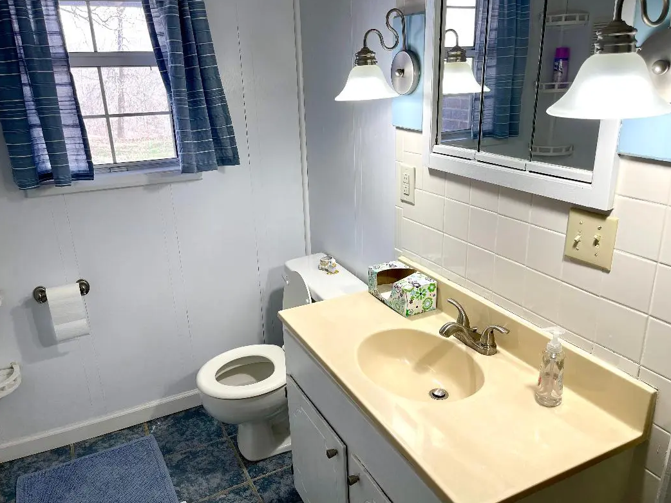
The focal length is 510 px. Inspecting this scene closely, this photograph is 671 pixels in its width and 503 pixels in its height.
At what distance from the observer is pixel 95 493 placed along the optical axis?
6.83 ft

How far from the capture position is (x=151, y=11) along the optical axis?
2.03 meters

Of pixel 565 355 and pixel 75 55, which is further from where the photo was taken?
pixel 75 55

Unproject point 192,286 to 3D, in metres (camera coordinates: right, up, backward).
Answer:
(-0.69, -0.17, -2.48)

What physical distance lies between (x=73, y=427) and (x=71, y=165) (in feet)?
3.98

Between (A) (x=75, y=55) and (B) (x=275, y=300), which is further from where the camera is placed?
(B) (x=275, y=300)

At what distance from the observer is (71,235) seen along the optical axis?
2182 millimetres

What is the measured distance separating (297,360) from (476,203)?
0.74m

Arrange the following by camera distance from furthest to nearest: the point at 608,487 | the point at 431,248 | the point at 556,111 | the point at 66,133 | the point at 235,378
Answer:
the point at 235,378
the point at 66,133
the point at 431,248
the point at 608,487
the point at 556,111

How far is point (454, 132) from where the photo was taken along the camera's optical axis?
1502 millimetres

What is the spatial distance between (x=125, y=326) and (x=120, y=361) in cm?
17

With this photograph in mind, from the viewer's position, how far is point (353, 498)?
1402 millimetres

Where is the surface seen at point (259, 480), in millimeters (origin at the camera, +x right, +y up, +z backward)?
(-313, -950, -2134)

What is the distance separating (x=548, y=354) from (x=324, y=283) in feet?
3.64

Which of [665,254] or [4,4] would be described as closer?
[665,254]

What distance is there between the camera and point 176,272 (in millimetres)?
2425

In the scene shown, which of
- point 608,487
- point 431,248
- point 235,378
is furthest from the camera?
point 235,378

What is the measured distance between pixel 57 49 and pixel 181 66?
0.45 meters

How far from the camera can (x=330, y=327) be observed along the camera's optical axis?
5.13 ft

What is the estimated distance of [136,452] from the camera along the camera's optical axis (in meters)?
2.31

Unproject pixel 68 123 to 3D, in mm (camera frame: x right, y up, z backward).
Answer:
(-1052, 505, -2021)

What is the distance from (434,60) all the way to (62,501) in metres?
2.15

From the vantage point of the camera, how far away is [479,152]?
141 cm
